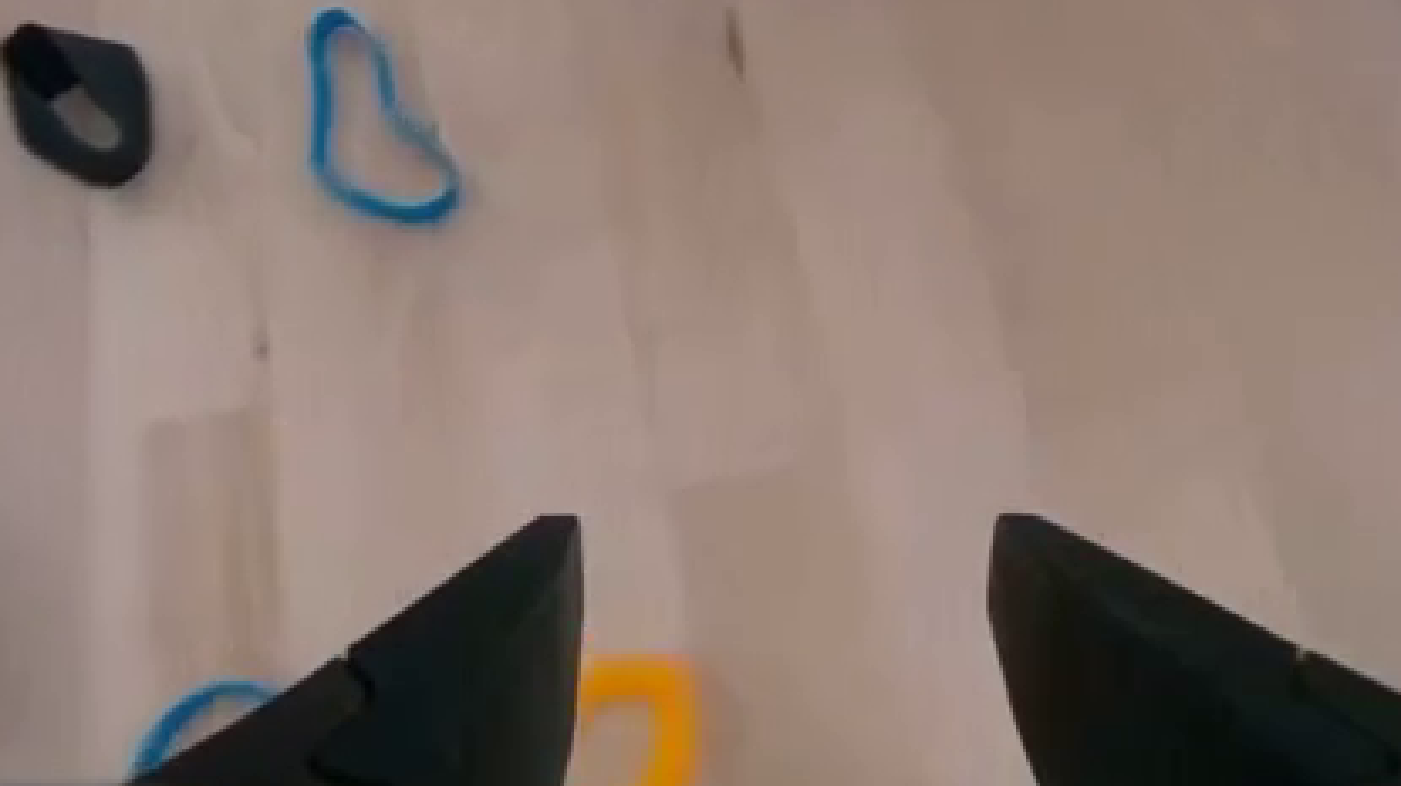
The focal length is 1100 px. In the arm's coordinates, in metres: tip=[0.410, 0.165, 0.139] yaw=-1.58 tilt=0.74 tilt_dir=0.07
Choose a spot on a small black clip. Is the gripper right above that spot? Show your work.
Small black clip: pixel (52, 62)
Spot straight below the gripper: (790, 704)
Offset right in the picture: about -0.200 m
Offset up in the picture: about 0.167 m
Picture right, in the arm's axes = (cos(yaw), sin(yaw)) = (cos(-1.58), sin(-1.58)) = (-0.009, -1.000)
Picture up, in the arm's axes = (-sin(yaw), cos(yaw)) = (1.000, -0.009)
Move = offset right * picture right + offset up * picture up = -0.200 * (-0.009, -1.000) + 0.167 * (1.000, -0.009) = (0.169, 0.198) m
Goal = tip + move = (0.410, 0.165) + (0.169, 0.198) = (0.579, 0.363) m
Length of the move = sqrt(0.169^2 + 0.198^2) = 0.260 m
Lined up (within 0.02 m)? 0.260 >= 0.02, so no
